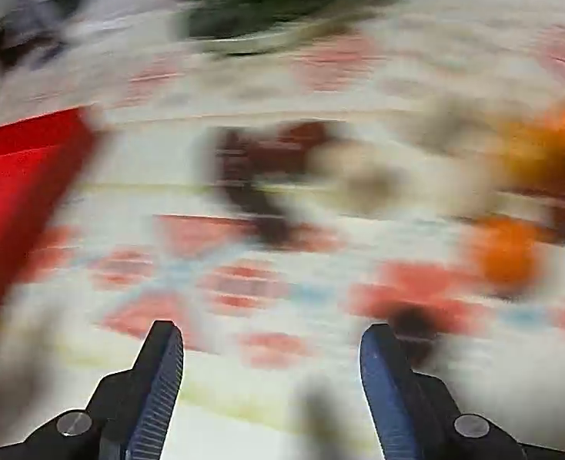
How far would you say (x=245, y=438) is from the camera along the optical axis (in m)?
0.175

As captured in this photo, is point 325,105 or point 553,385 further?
point 325,105

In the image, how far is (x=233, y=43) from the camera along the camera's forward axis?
37.1cm

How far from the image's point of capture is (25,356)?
235 millimetres

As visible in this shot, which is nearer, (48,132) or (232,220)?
(232,220)

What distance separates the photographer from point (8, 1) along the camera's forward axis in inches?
52.12

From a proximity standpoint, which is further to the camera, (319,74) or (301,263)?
(319,74)

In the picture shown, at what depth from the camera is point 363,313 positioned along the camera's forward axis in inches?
7.76

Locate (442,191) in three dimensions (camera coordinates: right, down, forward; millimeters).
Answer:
(80, -19, 227)

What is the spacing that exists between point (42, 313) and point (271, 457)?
0.167 m

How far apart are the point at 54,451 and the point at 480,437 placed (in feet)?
0.239

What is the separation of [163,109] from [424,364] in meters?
0.287

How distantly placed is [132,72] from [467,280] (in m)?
0.385

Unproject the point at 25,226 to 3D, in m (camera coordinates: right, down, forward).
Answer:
(-0.171, -0.001, 0.283)

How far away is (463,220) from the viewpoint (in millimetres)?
212

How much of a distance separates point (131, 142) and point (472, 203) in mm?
253

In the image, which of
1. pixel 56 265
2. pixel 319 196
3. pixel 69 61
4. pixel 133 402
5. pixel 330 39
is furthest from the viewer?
pixel 69 61

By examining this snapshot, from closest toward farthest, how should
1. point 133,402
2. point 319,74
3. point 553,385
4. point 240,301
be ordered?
point 133,402 < point 553,385 < point 240,301 < point 319,74

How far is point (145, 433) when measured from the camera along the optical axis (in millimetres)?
78

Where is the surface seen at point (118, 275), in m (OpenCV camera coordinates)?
(-0.092, 0.026, 0.255)

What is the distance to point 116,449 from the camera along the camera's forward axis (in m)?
0.070

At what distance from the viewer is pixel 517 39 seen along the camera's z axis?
293 mm

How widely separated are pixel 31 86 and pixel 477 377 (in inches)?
23.30
